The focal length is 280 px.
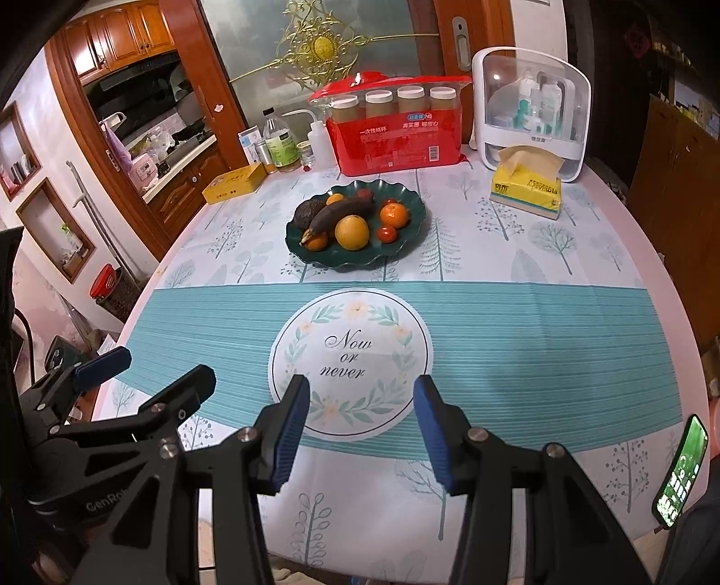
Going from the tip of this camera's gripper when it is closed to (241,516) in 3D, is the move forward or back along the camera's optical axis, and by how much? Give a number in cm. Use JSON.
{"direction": "back", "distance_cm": 8.5}

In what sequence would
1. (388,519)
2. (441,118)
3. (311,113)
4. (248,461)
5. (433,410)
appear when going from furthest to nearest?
(311,113) → (441,118) → (388,519) → (433,410) → (248,461)

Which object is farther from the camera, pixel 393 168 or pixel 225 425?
pixel 393 168

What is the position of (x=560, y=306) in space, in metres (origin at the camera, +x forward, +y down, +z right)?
(0.299, -0.005, 0.268)

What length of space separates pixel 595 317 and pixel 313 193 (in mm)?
588

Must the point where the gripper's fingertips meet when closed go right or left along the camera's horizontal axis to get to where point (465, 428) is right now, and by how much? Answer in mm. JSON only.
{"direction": "right", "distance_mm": 34}

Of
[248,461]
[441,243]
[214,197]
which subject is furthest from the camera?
[214,197]

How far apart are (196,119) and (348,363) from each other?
2644mm

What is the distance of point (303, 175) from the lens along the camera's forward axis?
2.119 feet

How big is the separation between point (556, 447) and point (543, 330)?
0.909 feet

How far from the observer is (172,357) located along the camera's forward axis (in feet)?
1.24

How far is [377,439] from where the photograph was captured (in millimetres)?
260

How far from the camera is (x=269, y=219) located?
546 millimetres

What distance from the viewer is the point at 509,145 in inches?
16.82

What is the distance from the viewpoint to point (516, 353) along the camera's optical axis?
280mm

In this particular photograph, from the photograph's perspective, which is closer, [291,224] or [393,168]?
[291,224]

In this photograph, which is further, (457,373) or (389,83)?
(389,83)

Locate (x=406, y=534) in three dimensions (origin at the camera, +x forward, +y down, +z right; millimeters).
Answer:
(195, 215, 43)

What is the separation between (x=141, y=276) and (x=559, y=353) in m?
1.84

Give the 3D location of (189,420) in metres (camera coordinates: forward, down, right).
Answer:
(0.306, 0.155, -0.239)

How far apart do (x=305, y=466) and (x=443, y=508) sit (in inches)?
5.83

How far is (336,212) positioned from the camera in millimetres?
398

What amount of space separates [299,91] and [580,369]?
0.88 meters

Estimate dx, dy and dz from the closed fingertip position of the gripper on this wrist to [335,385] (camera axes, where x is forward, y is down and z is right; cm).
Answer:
(17.6, 5.0, -3.0)

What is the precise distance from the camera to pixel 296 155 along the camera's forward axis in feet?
2.16

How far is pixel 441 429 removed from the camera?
0.08m

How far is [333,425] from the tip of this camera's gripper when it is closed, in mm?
175
